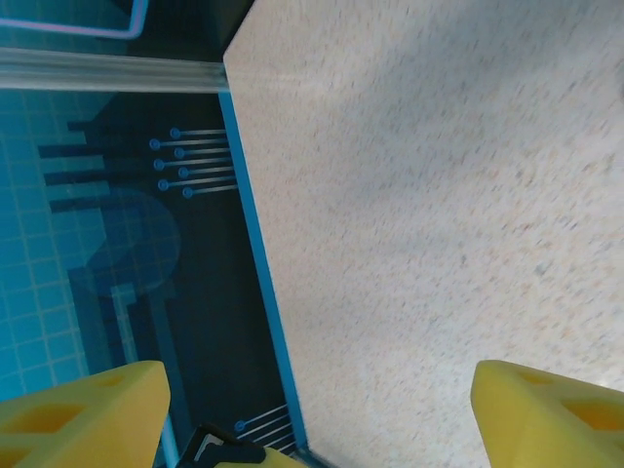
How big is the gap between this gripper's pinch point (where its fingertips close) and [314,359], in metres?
0.514

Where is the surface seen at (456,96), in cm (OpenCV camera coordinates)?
(11.6, -11.5, 30.8)

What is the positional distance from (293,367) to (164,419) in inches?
22.97

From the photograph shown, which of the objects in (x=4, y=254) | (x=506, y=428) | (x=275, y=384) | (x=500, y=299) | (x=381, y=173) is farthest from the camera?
(x=275, y=384)

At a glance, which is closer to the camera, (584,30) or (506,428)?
(506,428)

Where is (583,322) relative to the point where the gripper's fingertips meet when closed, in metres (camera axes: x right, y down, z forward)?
(0.182, 0.023, 0.164)

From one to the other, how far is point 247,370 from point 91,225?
1.188 feet

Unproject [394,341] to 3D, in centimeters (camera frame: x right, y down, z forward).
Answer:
(9.0, 11.5, 42.3)

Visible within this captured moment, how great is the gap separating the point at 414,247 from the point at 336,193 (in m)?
0.131

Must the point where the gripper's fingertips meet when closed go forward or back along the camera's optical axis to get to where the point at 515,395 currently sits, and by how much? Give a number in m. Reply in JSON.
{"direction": "back", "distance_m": 0.019}

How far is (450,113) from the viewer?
12.39 inches

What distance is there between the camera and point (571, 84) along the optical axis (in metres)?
0.239

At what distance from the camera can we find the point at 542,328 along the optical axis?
0.281 m

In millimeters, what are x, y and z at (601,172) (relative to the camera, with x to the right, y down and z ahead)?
(178, -41, 234)

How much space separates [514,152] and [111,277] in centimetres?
58.7

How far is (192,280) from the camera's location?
2.201 feet

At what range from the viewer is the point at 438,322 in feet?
1.197

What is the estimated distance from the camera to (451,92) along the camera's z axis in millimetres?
310

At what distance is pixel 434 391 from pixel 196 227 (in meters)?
0.482

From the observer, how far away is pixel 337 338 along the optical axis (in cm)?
51.9

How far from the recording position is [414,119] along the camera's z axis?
347mm

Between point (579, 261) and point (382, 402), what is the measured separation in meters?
0.291

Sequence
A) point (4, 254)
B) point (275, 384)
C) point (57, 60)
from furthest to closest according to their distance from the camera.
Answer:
point (275, 384) → point (57, 60) → point (4, 254)

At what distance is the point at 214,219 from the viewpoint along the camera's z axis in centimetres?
70.7

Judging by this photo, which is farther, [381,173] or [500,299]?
[381,173]

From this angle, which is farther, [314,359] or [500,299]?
[314,359]

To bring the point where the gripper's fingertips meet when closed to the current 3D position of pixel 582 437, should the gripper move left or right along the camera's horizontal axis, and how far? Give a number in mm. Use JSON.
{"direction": "right", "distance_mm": 40}
